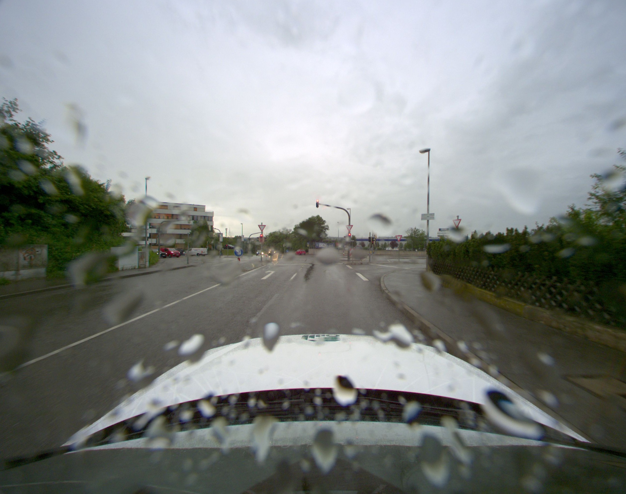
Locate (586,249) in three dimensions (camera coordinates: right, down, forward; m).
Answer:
(4.34, 0.06, 3.78)

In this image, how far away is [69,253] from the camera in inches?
496

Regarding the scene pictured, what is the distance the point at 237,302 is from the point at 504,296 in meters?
6.51

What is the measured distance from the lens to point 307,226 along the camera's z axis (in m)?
69.6

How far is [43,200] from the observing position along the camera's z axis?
1302 cm

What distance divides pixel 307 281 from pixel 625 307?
8.64 meters

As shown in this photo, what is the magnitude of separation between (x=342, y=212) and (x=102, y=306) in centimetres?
2158

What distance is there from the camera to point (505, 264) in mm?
5559

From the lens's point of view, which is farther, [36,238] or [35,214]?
[35,214]

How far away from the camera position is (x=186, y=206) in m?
78.3

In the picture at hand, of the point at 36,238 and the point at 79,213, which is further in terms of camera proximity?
the point at 79,213

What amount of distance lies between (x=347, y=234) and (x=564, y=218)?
1448 cm

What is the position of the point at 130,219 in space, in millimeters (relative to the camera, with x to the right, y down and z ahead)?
(-20834, -2906, 26111)

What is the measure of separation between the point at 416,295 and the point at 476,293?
144 centimetres

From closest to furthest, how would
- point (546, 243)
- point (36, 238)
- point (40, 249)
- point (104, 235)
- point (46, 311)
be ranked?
point (546, 243) → point (46, 311) → point (40, 249) → point (36, 238) → point (104, 235)

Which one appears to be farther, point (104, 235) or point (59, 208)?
point (104, 235)

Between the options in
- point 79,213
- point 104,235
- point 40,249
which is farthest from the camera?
point 104,235

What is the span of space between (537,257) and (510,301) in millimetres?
1002

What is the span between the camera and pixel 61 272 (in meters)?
11.8

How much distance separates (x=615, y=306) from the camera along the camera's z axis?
3.45m

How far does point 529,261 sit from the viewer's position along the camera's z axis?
15.8 feet

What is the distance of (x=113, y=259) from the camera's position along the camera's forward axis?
606 inches

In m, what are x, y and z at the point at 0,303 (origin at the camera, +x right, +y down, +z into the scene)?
(-8.92, 1.60, 6.60)
